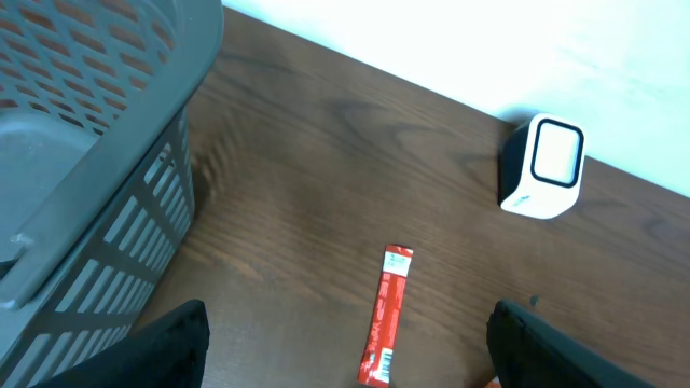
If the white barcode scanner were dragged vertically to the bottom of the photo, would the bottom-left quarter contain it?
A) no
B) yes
A
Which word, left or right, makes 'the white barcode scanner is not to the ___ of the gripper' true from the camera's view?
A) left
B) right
A
